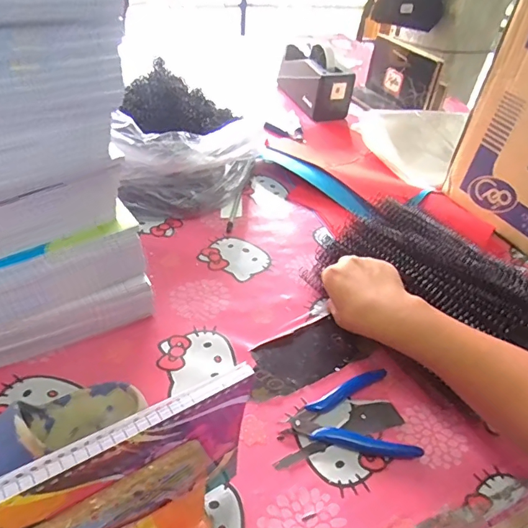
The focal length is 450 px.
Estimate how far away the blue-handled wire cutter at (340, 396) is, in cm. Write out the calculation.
Edge pixels: (293, 419), (423, 454)
Real size across the view ≈ 12.3 cm
Size in pixels = √((423 - 293)² + (454 - 419)²) = 135 px
Distance = focal length · real size / size in pixels = 450 · 12.3 / 135 = 41.0 cm
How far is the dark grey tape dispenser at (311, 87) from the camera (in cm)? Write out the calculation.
Edge pixels: (277, 80), (355, 80)
Real size across the view ≈ 16.2 cm
Size in pixels = 355 - 277 = 78 px
Distance = focal length · real size / size in pixels = 450 · 16.2 / 78 = 93.5 cm
